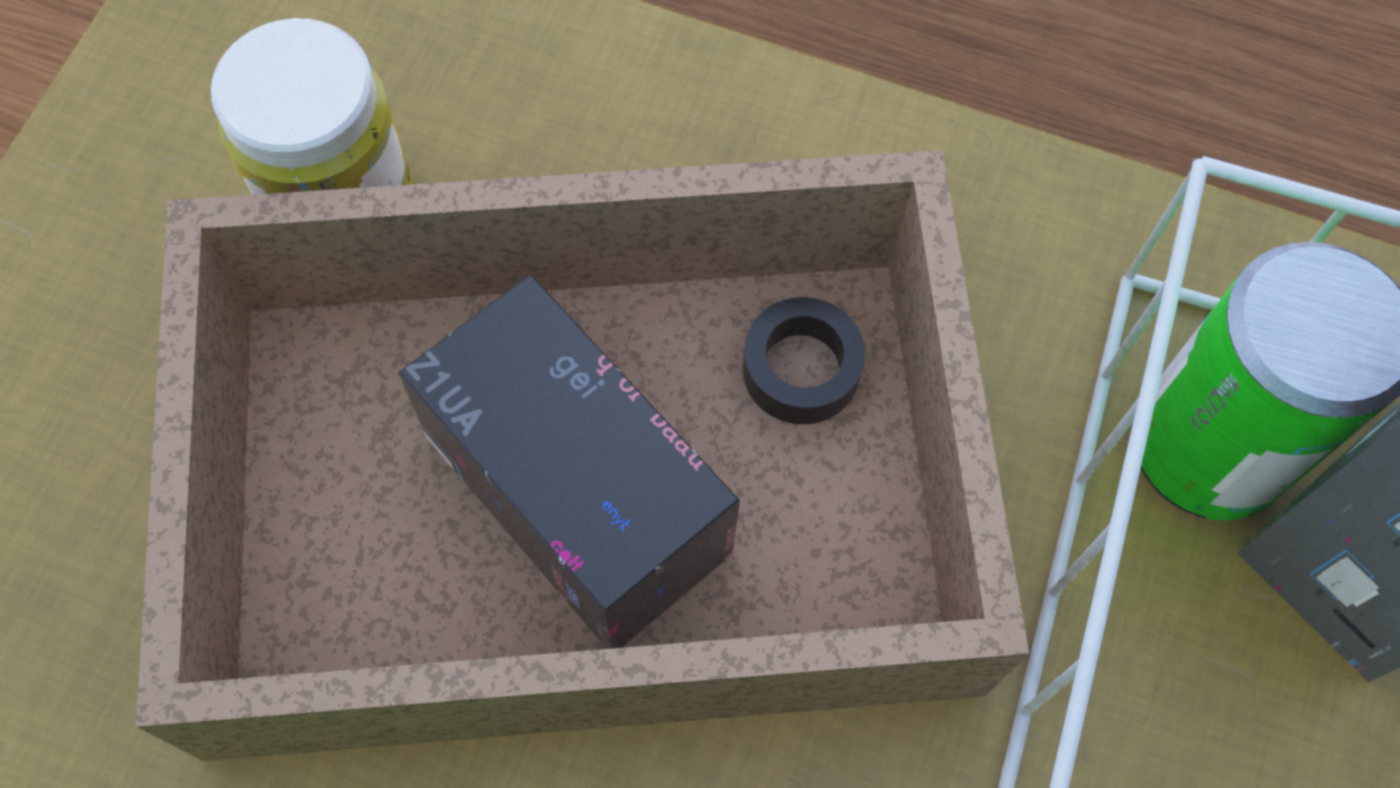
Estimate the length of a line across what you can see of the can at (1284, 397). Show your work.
Actual size: about 6.5 cm
Edge pixels: (1212, 310), (1330, 452)
Apparent size = sqrt((1330 - 1212)^2 + (452 - 310)^2) = 185 px
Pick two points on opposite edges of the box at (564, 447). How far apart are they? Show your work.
Actual size: about 13.2 cm
Edge pixels: (461, 326), (687, 590)
Apparent size = sqrt((687 - 461)^2 + (590 - 326)^2) = 348 px
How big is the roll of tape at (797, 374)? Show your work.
Actual size: about 5.3 cm
Edge pixels: (784, 421), (819, 299)
Apparent size = sqrt((819 - 784)^2 + (421 - 299)^2) = 127 px
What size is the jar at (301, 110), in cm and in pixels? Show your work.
Actual size: about 6.8 cm
Edge pixels: (274, 22), (326, 189)
Apparent size = sqrt((326 - 274)^2 + (189 - 22)^2) = 175 px
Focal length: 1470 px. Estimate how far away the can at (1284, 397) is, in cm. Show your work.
Depth = focal length * actual size / apparent size = 1470 * 6.5 / 185 = 51.6 cm
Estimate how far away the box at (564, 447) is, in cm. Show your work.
Depth = focal length * actual size / apparent size = 1470 * 13.2 / 348 = 55.8 cm
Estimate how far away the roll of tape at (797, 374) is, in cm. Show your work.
Depth = focal length * actual size / apparent size = 1470 * 5.3 / 127 = 61.3 cm
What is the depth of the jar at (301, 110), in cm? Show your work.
Depth = focal length * actual size / apparent size = 1470 * 6.8 / 175 = 57.1 cm
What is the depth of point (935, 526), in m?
0.58
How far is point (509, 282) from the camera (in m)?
0.62
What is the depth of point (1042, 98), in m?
1.47
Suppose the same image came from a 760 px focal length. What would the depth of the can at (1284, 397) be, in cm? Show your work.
Depth = focal length * actual size / apparent size = 760 * 6.5 / 185 = 26.7 cm
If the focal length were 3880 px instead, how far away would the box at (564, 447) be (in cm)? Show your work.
Depth = focal length * actual size / apparent size = 3880 * 13.2 / 348 = 147.2 cm
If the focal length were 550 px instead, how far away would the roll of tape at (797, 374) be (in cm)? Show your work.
Depth = focal length * actual size / apparent size = 550 * 5.3 / 127 = 23.0 cm
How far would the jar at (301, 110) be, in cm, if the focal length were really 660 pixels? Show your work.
Depth = focal length * actual size / apparent size = 660 * 6.8 / 175 = 25.6 cm
